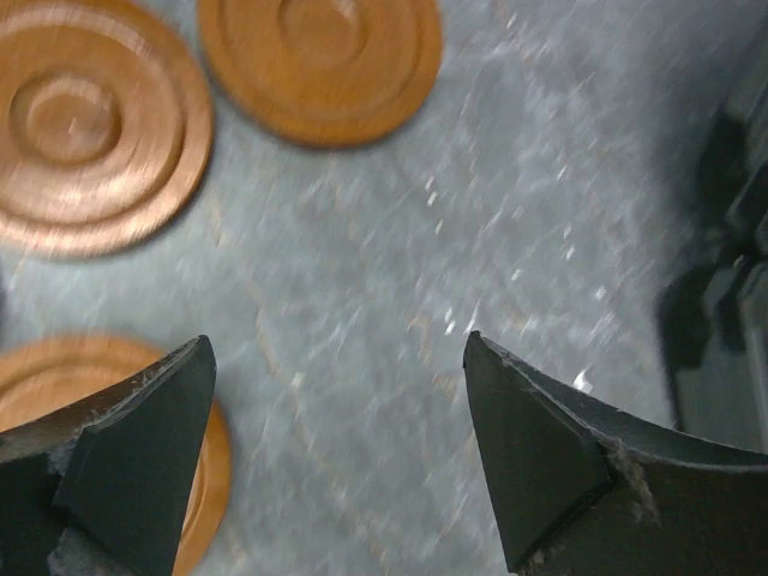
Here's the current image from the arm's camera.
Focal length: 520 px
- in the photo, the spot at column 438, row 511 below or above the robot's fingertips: below
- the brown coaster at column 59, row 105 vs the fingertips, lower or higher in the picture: higher
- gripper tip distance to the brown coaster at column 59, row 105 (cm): 15.2
